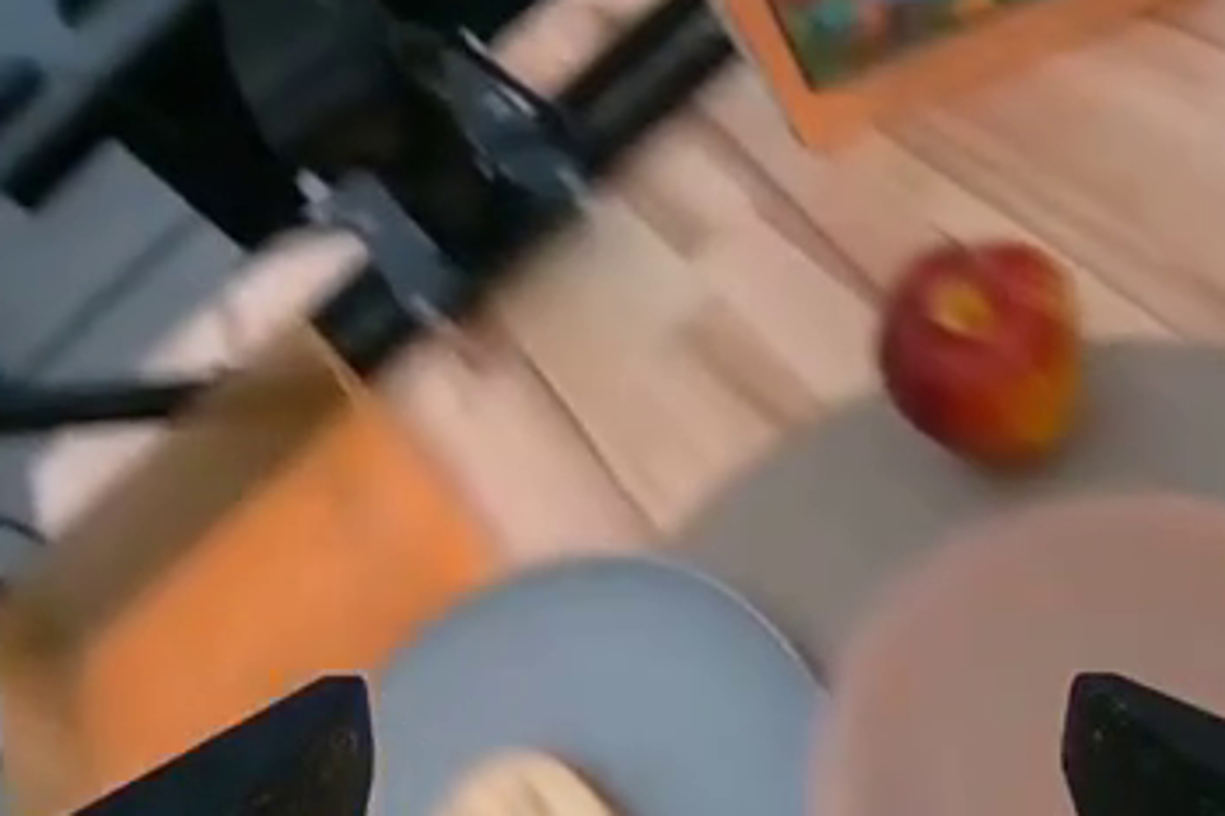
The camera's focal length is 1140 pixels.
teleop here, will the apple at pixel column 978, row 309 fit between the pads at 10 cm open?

yes

